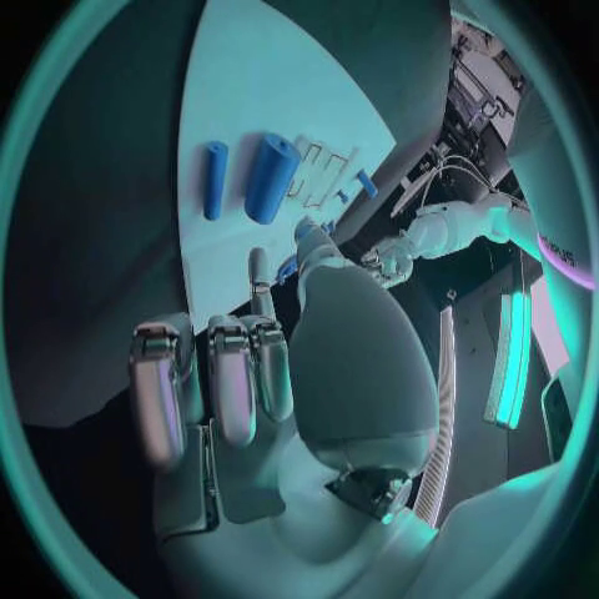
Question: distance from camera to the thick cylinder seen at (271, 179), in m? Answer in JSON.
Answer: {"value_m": 0.121}

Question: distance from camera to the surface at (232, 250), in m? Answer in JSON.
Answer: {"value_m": 0.206}

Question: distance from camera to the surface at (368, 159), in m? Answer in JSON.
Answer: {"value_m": 0.249}

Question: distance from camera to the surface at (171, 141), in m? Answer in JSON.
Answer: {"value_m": 0.071}

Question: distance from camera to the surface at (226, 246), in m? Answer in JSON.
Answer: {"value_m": 0.190}

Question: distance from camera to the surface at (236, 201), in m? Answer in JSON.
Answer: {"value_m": 0.149}

